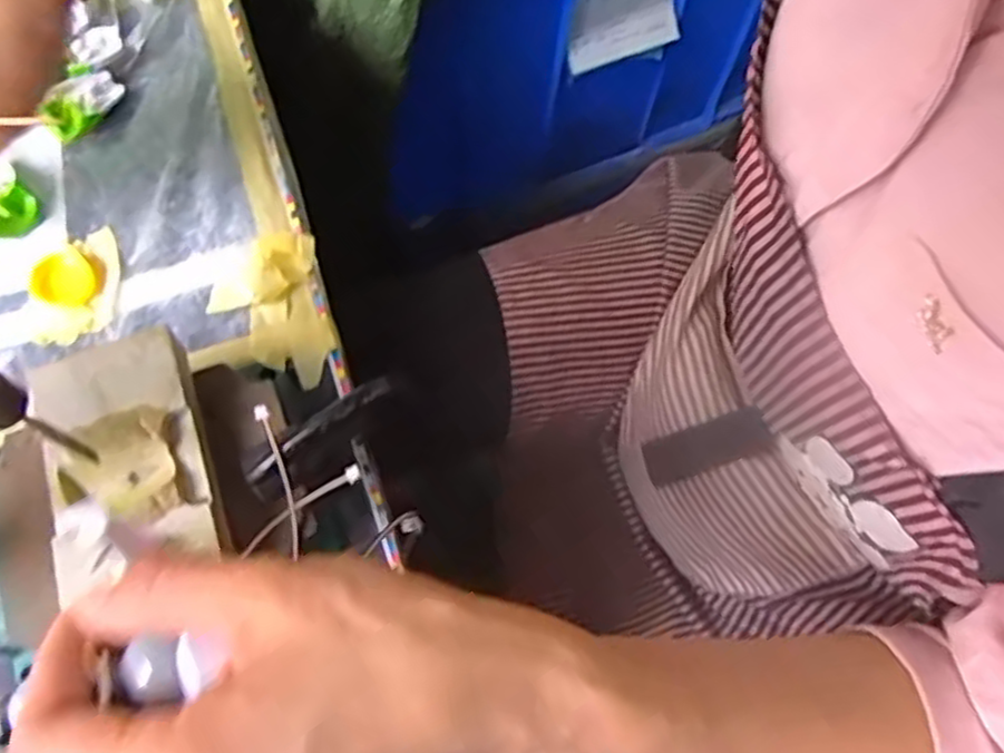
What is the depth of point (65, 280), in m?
0.381
